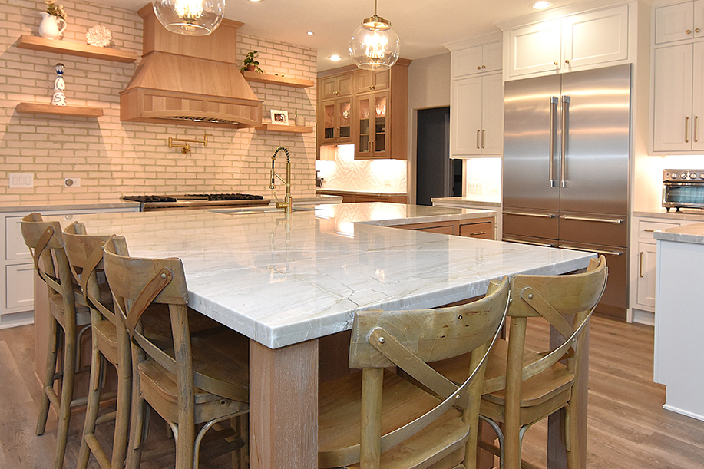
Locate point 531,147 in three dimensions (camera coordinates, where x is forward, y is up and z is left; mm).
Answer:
(4906, 809, -1675)

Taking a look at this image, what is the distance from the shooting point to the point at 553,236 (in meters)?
4.81

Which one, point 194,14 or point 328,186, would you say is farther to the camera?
point 328,186

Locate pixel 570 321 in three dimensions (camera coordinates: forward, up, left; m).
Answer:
(2.25, -0.37, -0.93)

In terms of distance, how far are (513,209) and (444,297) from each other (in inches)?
159

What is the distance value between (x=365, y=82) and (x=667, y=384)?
5400 mm

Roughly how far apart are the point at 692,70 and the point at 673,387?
2.82 m

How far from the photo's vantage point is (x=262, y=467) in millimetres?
1044

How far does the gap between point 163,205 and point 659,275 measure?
3.81 meters

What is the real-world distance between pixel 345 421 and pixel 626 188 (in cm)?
390

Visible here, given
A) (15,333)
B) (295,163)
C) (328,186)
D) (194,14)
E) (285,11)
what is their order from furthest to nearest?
(328,186), (295,163), (285,11), (15,333), (194,14)

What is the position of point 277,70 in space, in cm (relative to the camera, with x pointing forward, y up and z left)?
(613, 188, 85)

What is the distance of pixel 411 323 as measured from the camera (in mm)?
996

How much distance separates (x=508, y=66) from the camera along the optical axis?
508 centimetres

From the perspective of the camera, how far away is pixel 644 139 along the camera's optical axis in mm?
4396

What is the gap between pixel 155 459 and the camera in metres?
2.21

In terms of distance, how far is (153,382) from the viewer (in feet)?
4.71

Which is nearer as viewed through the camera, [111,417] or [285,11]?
[111,417]

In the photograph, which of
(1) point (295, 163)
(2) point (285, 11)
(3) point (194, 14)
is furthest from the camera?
(1) point (295, 163)

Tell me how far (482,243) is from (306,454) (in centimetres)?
134

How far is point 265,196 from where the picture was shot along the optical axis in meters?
6.09

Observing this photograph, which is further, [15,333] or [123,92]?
[123,92]

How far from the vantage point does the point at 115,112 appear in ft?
16.8
